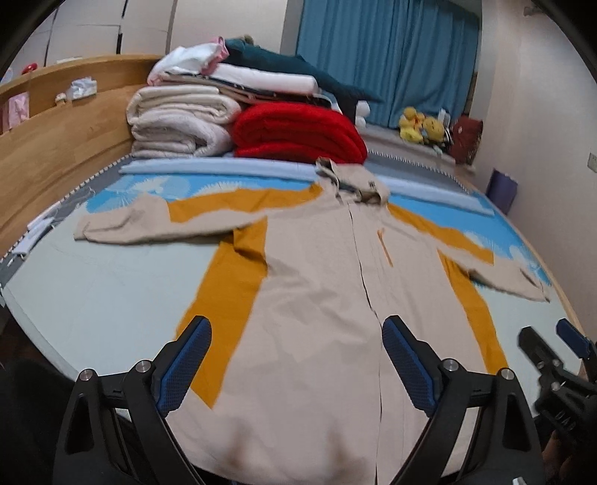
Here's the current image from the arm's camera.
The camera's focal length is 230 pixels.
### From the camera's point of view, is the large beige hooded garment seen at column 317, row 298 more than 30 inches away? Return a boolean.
False

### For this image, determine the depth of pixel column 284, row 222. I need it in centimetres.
About 52.9 centimetres.

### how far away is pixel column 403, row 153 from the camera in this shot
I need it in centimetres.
About 128.9 centimetres.

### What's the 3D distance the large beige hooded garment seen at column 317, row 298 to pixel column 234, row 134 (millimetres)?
About 798 millimetres.

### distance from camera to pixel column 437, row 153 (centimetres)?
About 124.4 centimetres.

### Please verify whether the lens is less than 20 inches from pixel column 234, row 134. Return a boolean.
False

